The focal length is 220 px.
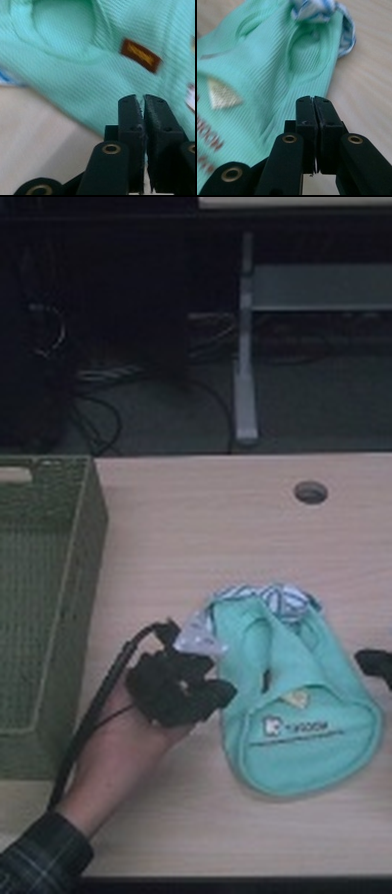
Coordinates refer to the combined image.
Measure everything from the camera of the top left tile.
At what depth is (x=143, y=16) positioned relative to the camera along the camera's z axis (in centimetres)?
13.4

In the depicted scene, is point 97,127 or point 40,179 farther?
point 97,127

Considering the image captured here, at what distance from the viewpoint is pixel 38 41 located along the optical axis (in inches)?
6.12

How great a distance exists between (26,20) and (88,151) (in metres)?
0.10

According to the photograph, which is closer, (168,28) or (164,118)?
(164,118)

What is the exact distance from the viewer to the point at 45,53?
0.498ft

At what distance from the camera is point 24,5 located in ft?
0.53

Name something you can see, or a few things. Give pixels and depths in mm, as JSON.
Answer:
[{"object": "garment", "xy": [109, 53], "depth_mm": 138}]

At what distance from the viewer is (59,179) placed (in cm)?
13.1

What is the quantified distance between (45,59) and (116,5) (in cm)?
5.7

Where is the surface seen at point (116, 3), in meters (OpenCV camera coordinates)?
(0.012, -0.059, 0.141)

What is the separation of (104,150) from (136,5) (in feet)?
0.34

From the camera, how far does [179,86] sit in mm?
111

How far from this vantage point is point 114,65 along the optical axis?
0.420ft

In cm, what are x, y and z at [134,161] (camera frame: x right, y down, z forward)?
(1.3, 2.2, 7.4)

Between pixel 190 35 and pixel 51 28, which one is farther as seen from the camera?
pixel 51 28

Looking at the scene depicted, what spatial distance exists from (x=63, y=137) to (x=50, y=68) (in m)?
0.04

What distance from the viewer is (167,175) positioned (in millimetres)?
73
